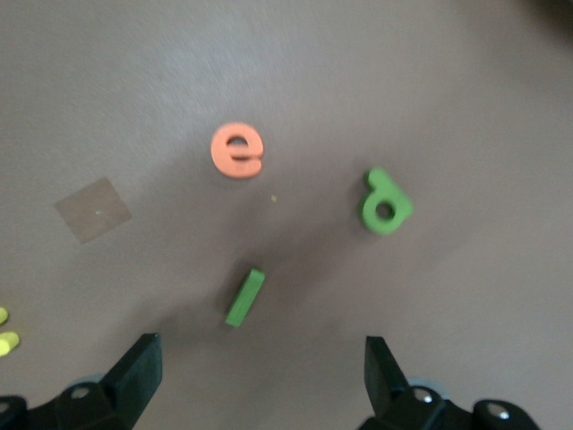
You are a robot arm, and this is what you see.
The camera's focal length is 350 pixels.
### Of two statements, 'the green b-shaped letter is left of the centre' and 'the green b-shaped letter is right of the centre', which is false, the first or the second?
the first

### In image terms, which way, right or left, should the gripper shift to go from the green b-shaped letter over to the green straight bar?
left

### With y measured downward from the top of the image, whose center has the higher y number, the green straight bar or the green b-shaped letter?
the green straight bar

